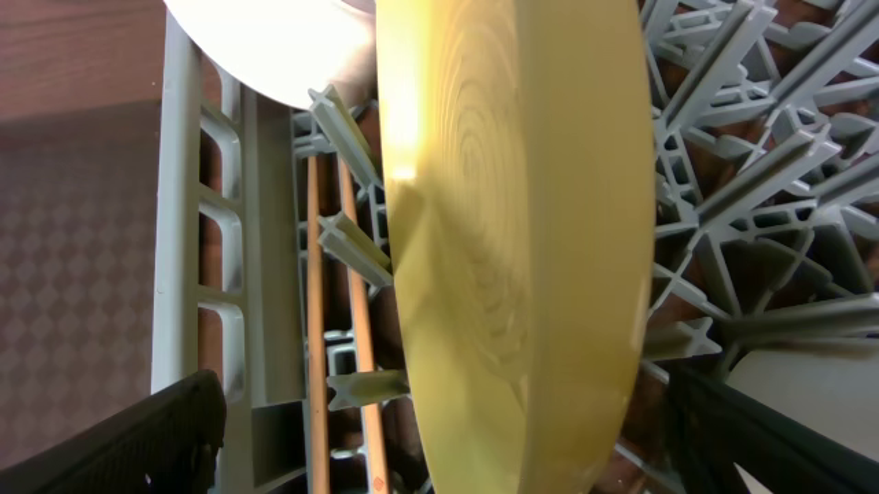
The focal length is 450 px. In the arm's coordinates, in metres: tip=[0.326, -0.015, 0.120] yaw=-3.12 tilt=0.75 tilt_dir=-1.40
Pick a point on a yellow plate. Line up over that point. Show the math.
Yellow plate: at (539, 358)
Spot straight below the gripper: (471, 396)
Error right in the picture ≈ 0.019 m
Error up in the picture ≈ 0.008 m
Picture right, in the arm's axes = (cos(yaw), sin(yaw)) = (cos(-3.12), sin(-3.12)) = (-1.000, -0.022)
Picture up, in the arm's axes = (-sin(yaw), cos(yaw)) = (0.022, -1.000)
Move = error right × picture right + error up × picture up = 0.019 × (-1.000, -0.022) + 0.008 × (0.022, -1.000) = (-0.019, -0.008) m
Target = tip + move = (0.326, -0.015) + (-0.019, -0.008) = (0.307, -0.023) m
Distance to move = √((-0.019)² + (-0.008)²) = 0.021 m
Lined up before the move (within 0.02 m)? 0.021 ≥ 0.02, so no
